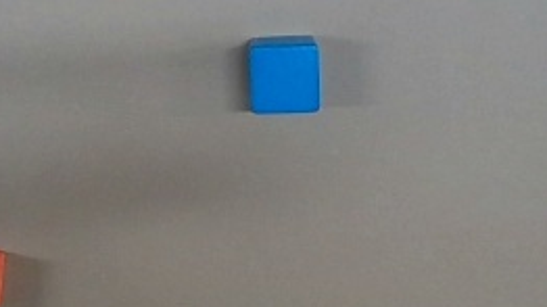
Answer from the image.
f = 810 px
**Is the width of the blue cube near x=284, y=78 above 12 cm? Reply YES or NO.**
NO

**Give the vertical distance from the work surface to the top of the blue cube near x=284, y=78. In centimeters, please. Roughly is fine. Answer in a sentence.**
Measured up from the work surface, the highest point of the blue cube near x=284, y=78 is at 5 cm.

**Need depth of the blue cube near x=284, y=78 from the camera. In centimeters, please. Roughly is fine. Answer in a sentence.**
From the lens, the blue cube near x=284, y=78 is about 58 cm away.

